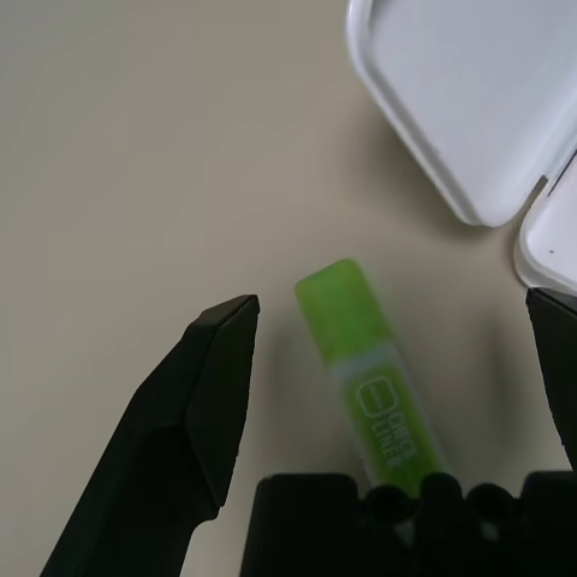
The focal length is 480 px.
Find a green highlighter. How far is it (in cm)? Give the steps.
Location: (343, 315)
Opposite edges: (342, 393), (404, 368)
Size in pixels = sqrt((404 - 342)^2 + (393 - 368)^2) = 67 px
Actual size: about 2.3 cm
Distance = focal length * actual size / size in pixels = 480 * 2.3 / 67 = 16.5 cm
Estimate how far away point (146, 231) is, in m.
0.202
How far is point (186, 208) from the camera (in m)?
0.202
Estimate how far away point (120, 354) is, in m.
0.186
